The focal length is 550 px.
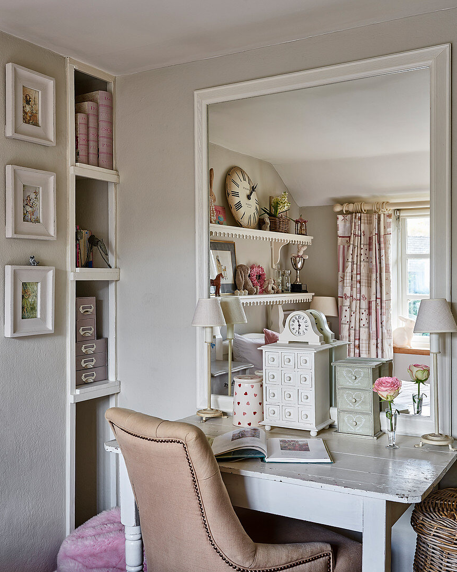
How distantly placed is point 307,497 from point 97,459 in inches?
63.7

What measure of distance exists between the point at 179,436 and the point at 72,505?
141 cm

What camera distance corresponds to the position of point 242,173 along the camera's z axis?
2.52 metres

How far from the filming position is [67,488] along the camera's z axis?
2646 millimetres

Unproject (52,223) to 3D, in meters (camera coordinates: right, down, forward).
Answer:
(-0.81, -0.29, 2.55)

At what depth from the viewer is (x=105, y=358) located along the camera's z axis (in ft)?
9.50

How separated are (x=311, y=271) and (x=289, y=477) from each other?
94cm

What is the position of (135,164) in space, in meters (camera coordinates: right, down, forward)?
(-0.48, -0.62, 2.84)

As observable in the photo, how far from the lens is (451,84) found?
6.82ft

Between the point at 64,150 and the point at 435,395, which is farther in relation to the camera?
the point at 64,150

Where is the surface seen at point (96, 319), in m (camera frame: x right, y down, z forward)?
(-0.69, 0.18, 2.90)

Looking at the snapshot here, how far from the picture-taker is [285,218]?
241cm

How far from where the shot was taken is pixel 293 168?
2415 mm

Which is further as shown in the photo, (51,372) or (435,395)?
(51,372)

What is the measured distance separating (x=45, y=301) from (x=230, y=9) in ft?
4.81

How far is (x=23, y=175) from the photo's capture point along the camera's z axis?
241 cm

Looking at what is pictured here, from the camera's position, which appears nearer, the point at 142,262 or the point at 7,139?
the point at 7,139

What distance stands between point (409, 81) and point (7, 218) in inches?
68.7

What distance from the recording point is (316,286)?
2371 mm

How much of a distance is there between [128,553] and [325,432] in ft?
2.87

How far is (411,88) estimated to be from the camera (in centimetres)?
217
